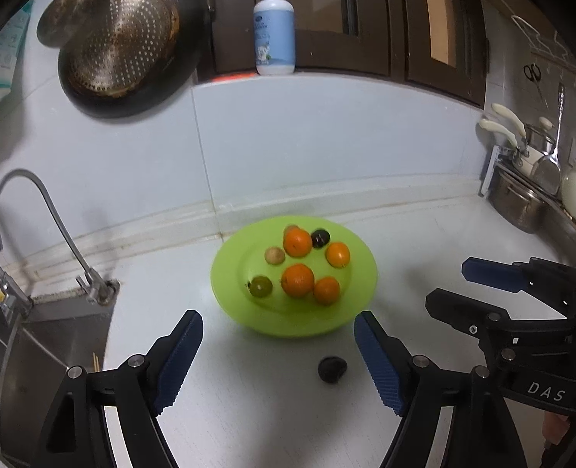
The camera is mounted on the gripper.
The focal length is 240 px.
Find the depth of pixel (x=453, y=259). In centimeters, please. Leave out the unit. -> 32.6
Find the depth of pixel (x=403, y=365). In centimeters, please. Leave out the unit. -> 6.7
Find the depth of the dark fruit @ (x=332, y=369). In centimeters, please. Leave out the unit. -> 18.9
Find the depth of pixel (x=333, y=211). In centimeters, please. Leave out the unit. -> 42.6
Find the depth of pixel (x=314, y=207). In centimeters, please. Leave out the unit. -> 41.2
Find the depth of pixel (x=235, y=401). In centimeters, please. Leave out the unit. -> 18.0
